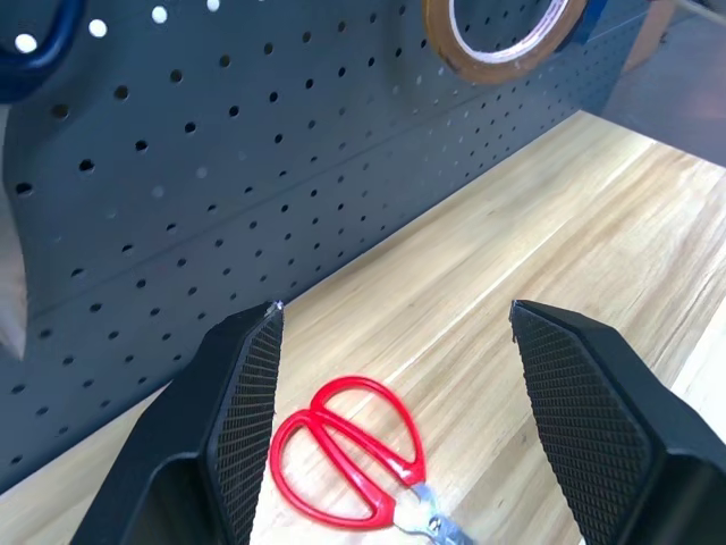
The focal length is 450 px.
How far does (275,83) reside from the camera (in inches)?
8.69

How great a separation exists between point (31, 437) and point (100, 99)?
194 mm

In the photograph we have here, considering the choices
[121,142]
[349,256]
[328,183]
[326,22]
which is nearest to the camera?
[121,142]

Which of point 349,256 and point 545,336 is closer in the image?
point 545,336

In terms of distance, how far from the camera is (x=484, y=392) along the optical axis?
0.30m

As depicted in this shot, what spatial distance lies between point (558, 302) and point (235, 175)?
26.1 cm

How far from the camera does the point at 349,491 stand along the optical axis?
0.837 feet

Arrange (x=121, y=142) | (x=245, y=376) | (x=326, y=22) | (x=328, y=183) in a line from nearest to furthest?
1. (x=245, y=376)
2. (x=121, y=142)
3. (x=326, y=22)
4. (x=328, y=183)

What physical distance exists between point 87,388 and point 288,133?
0.18 m

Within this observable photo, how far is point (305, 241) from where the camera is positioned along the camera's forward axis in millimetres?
317

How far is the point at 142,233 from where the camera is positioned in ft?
0.71

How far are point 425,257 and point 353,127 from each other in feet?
0.47

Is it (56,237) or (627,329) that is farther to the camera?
(627,329)

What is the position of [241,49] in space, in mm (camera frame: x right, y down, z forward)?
(-54, -100, 197)

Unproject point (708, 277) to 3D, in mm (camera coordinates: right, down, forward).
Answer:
(295, 3, 377)

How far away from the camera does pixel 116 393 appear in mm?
270

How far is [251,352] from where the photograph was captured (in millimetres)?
81

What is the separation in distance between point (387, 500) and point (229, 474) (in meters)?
0.20

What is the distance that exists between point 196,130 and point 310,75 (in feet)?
0.22

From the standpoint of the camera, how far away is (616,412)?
6.7 centimetres

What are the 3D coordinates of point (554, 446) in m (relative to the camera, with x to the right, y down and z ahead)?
(0.037, 0.033, 0.086)

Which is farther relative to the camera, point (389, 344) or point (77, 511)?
point (389, 344)

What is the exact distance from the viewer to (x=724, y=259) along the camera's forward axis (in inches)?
15.46
